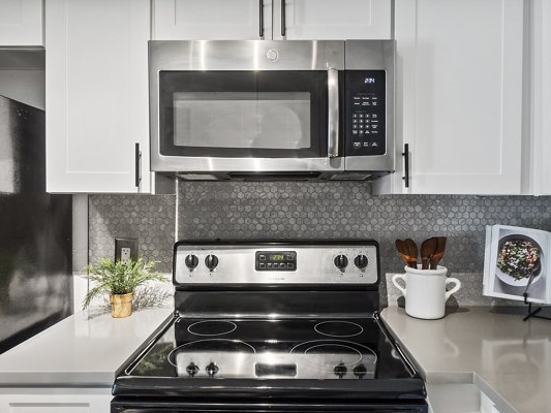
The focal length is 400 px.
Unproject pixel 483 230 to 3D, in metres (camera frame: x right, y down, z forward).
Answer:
(0.85, 0.10, 1.61)

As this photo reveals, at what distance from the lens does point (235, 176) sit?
4.84ft

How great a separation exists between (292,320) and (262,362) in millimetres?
400

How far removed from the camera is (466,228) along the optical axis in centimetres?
162

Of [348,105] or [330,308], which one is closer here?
[348,105]

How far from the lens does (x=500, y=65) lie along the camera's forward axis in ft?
4.21

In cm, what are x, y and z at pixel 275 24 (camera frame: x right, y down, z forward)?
(0, -60, 133)

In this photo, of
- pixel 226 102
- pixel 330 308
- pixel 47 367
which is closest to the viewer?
pixel 47 367

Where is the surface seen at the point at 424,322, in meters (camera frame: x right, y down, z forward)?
(0.53, 0.41, 1.41)

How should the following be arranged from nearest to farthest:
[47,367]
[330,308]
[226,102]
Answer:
[47,367], [226,102], [330,308]

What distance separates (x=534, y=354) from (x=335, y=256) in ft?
2.28

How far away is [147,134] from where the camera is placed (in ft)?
4.38

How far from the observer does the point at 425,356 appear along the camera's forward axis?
1.10 m

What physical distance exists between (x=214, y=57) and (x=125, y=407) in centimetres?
102

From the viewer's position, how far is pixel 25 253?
1.38m

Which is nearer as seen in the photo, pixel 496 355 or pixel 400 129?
pixel 496 355

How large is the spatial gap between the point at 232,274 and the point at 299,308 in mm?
291

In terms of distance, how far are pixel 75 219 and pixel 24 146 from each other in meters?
0.39

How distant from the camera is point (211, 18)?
4.39ft

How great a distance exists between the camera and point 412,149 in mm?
1310

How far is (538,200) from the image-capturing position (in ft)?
5.23

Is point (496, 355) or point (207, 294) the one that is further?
point (207, 294)

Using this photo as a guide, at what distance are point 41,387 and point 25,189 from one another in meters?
0.66
